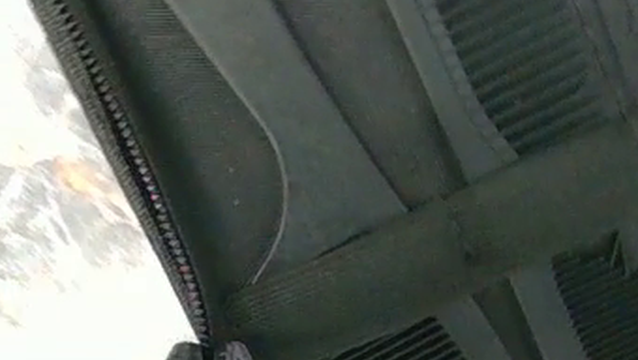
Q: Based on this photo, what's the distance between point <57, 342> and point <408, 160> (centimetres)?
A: 8.6 centimetres.
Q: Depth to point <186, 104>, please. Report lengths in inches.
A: 6.1 inches.
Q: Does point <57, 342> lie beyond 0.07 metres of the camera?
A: Yes.
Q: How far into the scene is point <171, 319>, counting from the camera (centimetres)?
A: 17.1 centimetres.
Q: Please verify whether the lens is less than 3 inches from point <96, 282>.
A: No.
